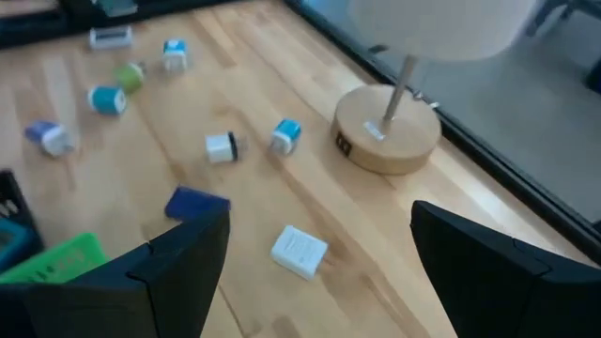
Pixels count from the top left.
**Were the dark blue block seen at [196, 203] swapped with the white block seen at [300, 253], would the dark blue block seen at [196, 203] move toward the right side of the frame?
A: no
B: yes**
B

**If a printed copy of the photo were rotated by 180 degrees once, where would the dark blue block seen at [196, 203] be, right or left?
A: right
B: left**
A

